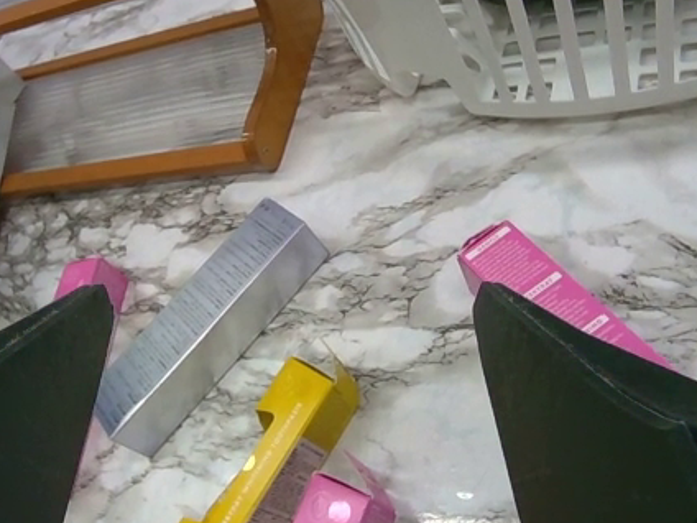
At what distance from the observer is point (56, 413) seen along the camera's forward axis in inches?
4.66

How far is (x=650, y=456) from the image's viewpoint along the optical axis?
76 millimetres

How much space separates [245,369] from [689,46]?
31.9 centimetres

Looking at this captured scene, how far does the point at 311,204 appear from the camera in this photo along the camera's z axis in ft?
1.47

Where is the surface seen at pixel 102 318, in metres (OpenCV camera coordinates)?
(-0.056, 0.013, 0.146)

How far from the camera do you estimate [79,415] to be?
13.0cm

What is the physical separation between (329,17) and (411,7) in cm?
23.3

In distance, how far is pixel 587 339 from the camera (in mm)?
110

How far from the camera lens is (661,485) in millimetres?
74

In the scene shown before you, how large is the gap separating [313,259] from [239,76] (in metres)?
0.23

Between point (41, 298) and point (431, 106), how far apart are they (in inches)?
13.58

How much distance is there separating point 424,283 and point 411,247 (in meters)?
0.03

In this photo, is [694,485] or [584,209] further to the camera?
[584,209]

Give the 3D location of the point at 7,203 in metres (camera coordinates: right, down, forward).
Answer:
(-0.336, -0.057, 0.614)

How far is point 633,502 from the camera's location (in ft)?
0.26

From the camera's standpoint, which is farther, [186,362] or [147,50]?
[147,50]

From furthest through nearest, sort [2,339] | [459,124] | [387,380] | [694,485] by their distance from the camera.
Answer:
[459,124], [387,380], [2,339], [694,485]

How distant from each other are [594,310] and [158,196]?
1.172 ft

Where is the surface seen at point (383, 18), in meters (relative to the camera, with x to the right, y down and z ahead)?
(0.021, -0.141, 0.368)

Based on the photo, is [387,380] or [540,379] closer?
[540,379]

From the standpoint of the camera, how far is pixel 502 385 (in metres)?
0.13

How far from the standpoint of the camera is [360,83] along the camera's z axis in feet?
1.63

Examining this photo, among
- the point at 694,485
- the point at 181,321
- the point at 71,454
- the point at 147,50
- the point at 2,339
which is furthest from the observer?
the point at 147,50
